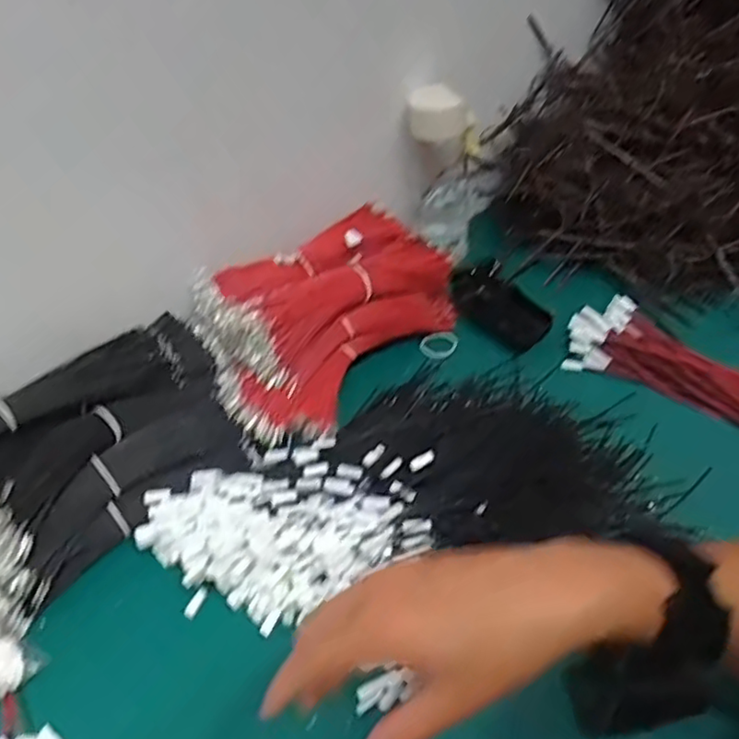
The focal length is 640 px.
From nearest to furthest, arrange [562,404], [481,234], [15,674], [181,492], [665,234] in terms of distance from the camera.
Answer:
[15,674] → [181,492] → [562,404] → [665,234] → [481,234]

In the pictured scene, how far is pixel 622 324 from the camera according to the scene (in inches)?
24.32

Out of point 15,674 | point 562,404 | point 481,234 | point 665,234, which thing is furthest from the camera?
point 481,234

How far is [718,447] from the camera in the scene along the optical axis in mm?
534

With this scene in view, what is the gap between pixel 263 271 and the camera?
59.9cm

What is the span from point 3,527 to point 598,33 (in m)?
0.81

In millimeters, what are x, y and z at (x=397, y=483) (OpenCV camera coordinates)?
(22, 87, 494)

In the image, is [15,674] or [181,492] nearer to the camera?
[15,674]

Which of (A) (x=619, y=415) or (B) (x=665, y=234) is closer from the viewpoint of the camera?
(A) (x=619, y=415)

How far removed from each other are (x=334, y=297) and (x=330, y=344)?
0.04 m

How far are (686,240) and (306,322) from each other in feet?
1.31

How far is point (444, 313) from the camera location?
66.9cm

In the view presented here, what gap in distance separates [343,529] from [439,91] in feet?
1.50

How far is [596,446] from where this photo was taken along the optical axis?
0.55 metres

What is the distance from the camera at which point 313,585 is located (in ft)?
1.48

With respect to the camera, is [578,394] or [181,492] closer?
[181,492]

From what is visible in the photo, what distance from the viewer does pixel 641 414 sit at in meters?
0.57

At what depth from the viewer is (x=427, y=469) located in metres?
0.51

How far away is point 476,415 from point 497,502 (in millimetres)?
104

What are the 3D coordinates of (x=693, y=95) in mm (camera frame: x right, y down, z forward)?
(354, -300, 706)

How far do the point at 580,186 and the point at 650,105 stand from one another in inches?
4.44

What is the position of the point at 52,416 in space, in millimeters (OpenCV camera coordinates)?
(-261, 38, 531)

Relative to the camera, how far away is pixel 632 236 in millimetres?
674
